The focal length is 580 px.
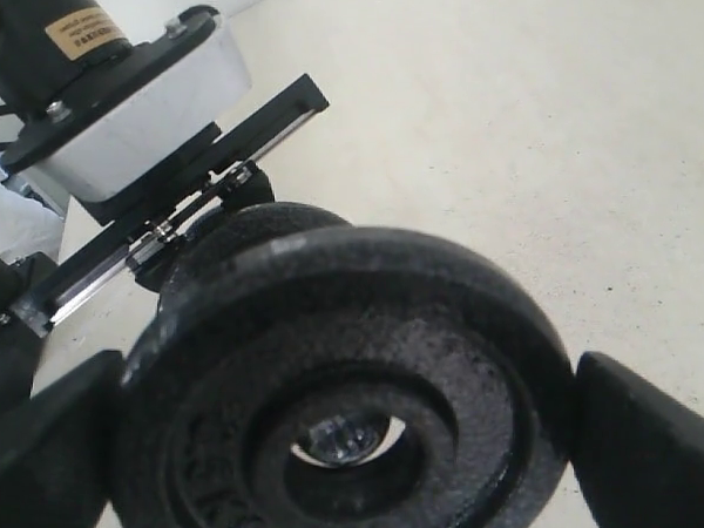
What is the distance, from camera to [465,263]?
0.348 feet

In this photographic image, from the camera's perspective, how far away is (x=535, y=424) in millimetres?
114

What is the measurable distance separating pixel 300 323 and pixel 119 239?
0.163 metres

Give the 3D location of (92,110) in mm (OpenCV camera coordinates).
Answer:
(-84, -50, 187)

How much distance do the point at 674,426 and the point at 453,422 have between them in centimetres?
3.9

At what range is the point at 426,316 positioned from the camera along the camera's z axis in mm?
105

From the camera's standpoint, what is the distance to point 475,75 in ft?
1.667

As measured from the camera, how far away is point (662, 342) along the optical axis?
0.299 metres

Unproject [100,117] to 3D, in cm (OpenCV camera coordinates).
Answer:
(-8.2, -4.8, 18.9)

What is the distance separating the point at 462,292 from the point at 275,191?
41.7cm

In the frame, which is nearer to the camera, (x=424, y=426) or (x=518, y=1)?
(x=424, y=426)

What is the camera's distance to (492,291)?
0.107 meters

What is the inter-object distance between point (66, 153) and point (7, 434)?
128 millimetres

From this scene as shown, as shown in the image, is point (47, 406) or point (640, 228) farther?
point (640, 228)

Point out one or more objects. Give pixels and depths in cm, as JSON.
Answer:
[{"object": "plate", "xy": [452, 332], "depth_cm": 10.7}]

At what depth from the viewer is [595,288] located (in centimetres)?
33.2

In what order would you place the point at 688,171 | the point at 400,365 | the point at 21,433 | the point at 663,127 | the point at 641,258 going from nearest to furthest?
the point at 21,433, the point at 400,365, the point at 641,258, the point at 688,171, the point at 663,127

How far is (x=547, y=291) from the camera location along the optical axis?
1.124 ft
